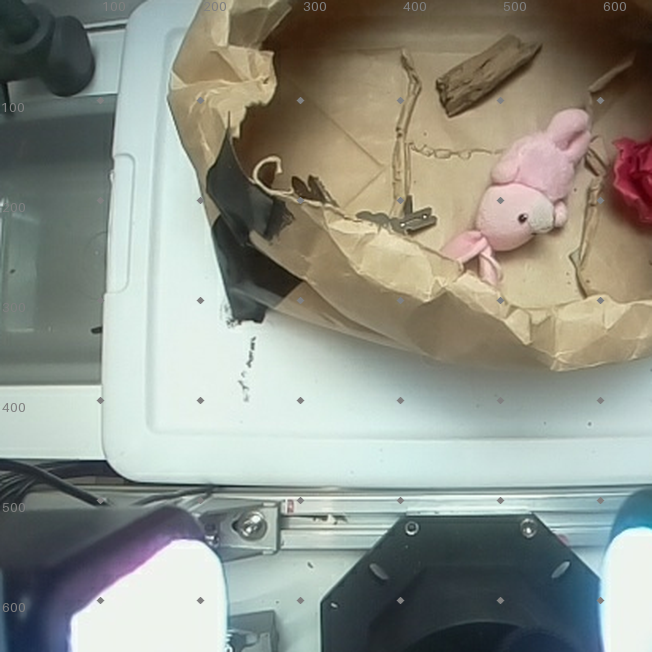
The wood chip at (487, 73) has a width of 23 mm.
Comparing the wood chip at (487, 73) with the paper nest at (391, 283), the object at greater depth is the wood chip.
